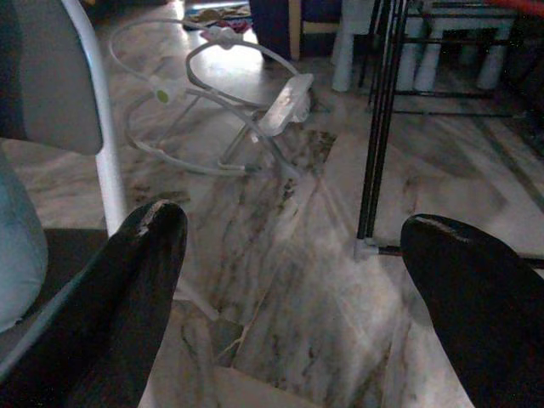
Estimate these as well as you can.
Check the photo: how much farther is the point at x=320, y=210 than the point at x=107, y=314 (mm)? Estimated 912 millimeters.
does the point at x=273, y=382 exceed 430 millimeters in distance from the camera yep
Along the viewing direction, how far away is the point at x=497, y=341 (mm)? About 64 millimeters from the camera.
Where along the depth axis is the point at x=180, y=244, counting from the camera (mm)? The point at x=180, y=244 sits about 94 millimeters away.
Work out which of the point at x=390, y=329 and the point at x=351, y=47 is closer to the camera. Closer: the point at x=390, y=329
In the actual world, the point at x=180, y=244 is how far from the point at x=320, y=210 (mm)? Best guess: 889 millimeters.
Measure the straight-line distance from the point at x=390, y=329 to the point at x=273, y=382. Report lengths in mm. It's about 270 millimeters.
